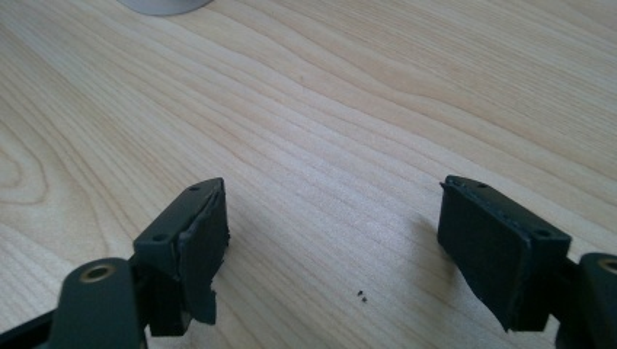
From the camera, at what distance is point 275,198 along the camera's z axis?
11.2 centimetres

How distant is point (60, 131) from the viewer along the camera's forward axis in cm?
12.6

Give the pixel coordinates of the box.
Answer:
(165, 7)

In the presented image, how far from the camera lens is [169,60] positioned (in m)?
0.148

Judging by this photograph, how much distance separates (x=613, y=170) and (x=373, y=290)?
0.105 meters

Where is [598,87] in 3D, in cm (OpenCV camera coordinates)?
(12.9, -3.9, 14.0)

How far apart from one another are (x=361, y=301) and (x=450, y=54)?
0.121 metres

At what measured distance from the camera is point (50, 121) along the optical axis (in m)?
0.129

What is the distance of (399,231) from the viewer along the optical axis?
0.107 meters

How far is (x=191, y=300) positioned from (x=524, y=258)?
6.8 centimetres

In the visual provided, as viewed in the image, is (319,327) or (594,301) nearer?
(594,301)

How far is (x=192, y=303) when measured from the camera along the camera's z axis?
6.6 cm

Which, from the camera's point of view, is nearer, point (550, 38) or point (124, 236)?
point (124, 236)

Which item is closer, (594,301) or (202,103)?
(594,301)

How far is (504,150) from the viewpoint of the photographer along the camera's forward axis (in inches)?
4.90

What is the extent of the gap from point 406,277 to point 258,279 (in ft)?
0.155

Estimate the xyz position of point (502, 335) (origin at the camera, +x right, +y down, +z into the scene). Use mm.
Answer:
(56, 46, 90)

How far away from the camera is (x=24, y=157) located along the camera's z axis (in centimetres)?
12.1
